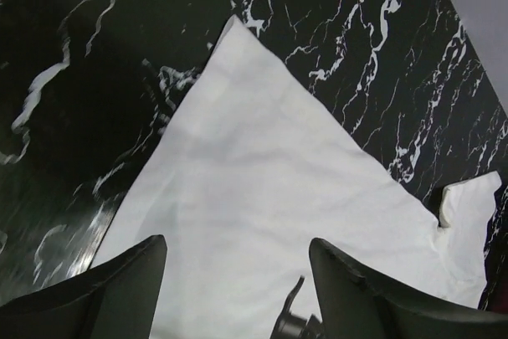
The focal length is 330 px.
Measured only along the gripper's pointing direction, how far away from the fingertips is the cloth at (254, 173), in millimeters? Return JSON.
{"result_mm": 124}
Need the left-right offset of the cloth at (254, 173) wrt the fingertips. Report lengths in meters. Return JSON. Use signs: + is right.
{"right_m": 0.012}
